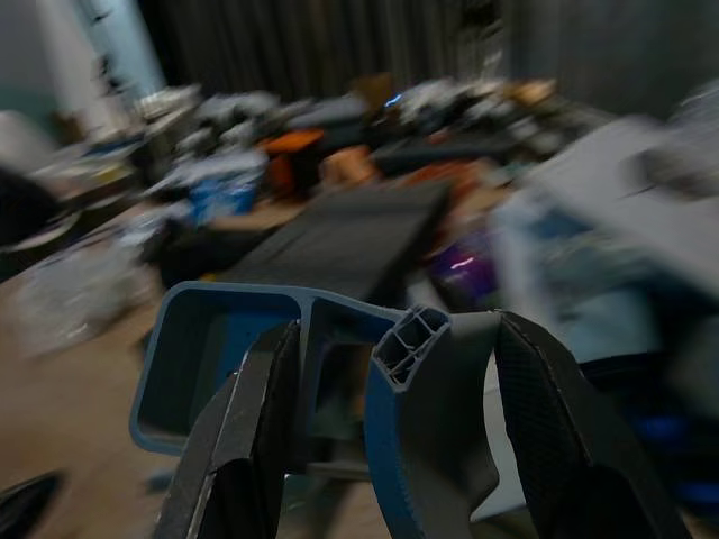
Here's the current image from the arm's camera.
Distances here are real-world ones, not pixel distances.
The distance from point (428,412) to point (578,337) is 15.2 cm.
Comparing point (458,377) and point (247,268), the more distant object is point (247,268).
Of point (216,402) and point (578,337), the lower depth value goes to point (216,402).
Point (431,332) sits 8.8 cm from the camera.
